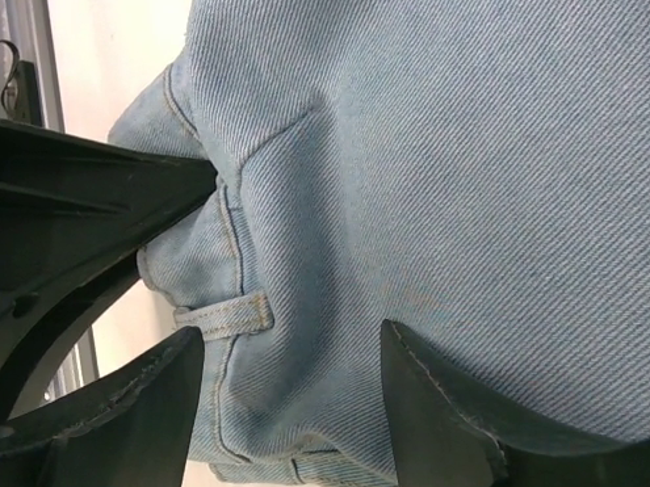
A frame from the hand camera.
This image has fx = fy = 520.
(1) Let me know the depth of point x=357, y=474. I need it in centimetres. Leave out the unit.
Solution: 15.0
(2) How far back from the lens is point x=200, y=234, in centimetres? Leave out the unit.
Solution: 17.7
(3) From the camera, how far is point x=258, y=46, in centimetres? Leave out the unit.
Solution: 14.9
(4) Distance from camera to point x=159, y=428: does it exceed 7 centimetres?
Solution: Yes
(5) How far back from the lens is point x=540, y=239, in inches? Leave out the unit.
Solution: 4.3
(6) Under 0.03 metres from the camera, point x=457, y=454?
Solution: No
